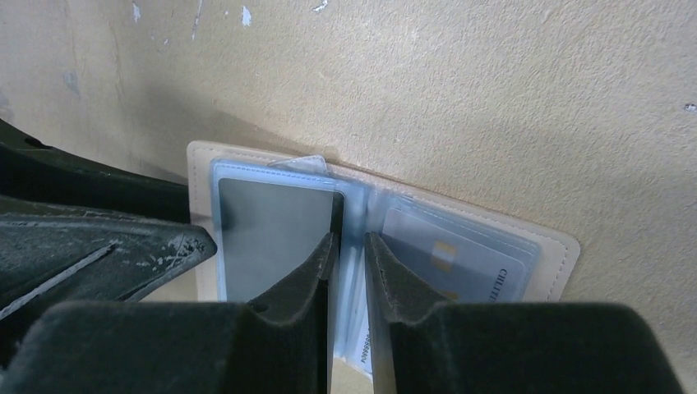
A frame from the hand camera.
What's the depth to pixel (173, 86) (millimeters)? Roughly 178 mm
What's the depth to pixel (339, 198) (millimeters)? Roughly 147 mm
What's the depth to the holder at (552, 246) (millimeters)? Roughly 120 mm
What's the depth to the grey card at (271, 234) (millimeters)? Roughly 162 mm
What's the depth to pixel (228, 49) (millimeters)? Roughly 155 mm
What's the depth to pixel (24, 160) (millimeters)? Roughly 141 mm
